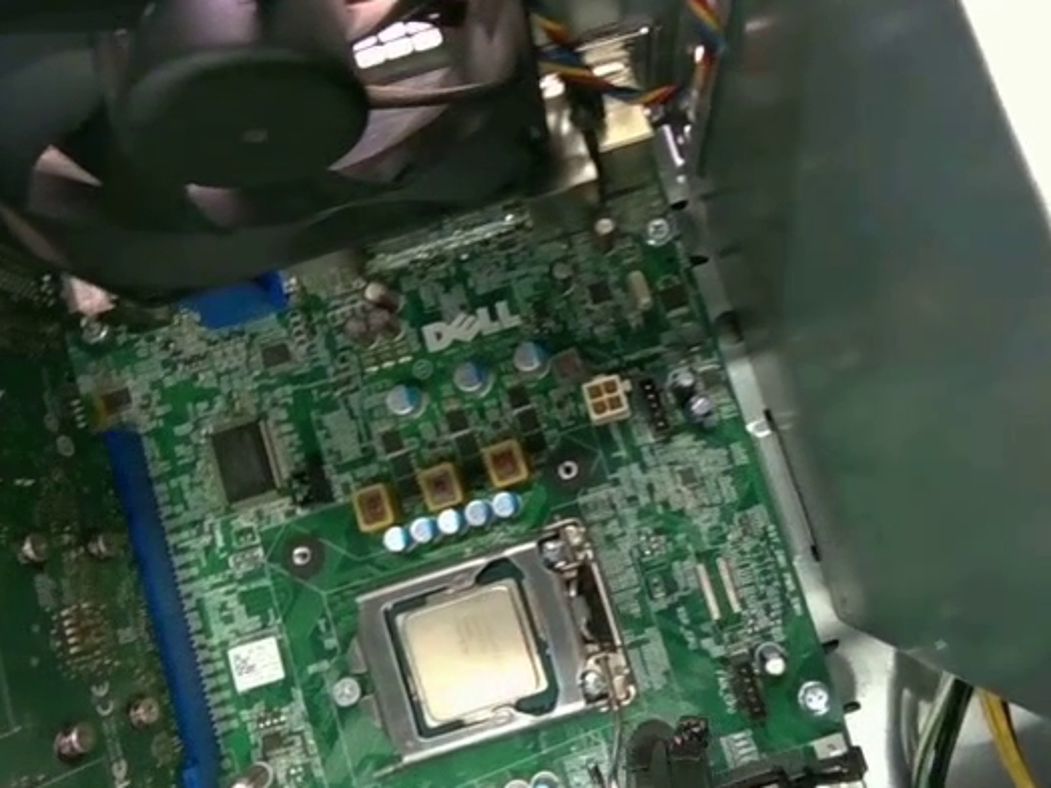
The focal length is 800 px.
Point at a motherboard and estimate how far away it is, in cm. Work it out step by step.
Position in the image: (454, 532)
Endpoints: (158, 627), (755, 452)
Size in pixels = √((755 - 158)² + (627 - 452)²) = 622 px
True size ≈ 16.2 cm
Distance from the camera = focal length · true size / size in pixels = 800 · 16.2 / 622 = 20.8 cm
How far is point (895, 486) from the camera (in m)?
0.143
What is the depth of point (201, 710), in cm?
20.4
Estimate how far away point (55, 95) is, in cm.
11.5
